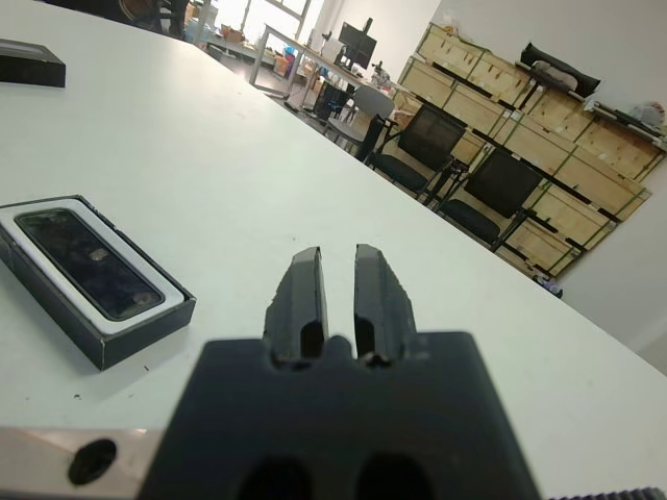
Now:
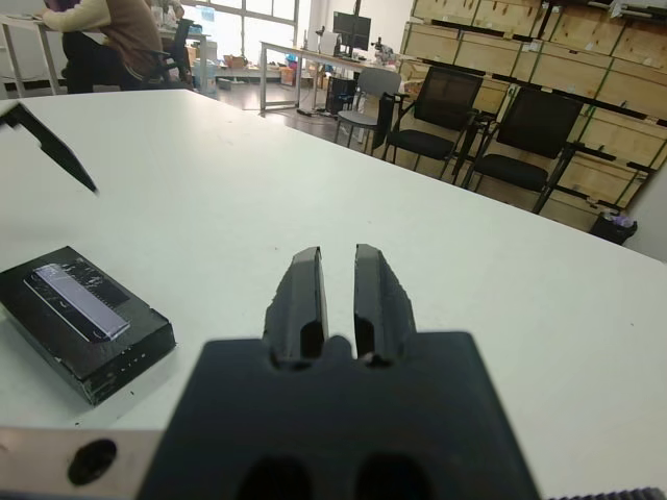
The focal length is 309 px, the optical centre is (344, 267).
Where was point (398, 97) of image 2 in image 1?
[388, 122]
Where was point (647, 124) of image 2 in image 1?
[590, 209]
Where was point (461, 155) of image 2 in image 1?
[431, 193]
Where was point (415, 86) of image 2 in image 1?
[404, 118]
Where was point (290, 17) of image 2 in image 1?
[298, 11]
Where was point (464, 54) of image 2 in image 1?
[453, 103]
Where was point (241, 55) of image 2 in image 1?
[239, 30]
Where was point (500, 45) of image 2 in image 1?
[486, 105]
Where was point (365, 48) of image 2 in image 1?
[364, 66]
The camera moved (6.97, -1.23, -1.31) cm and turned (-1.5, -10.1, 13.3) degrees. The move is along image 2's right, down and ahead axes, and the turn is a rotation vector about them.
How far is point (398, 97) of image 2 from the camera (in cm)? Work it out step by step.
Same point in image 1: (388, 122)
Lens distortion: small
With the camera's turn undone = (388, 122) rotated by (1.5, 10.1, -13.3) degrees = (408, 94)
Shift in x = 408 − 398 = 10 px
Pixels from centre = 408 − 344 = 64 px
Depth = (focal length × move right − pixels from centre × move ahead) / shift = (309 × 6.97 − 64 × (-1.31)) / 10 = (2153.73 − (-83.84)) / 10 = 2237.57 / 10 = 223.8 cm
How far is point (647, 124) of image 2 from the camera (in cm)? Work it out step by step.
Same point in image 1: (590, 209)
Lens distortion: too large to triangulate
Estimated depth ≈ 181.6 cm
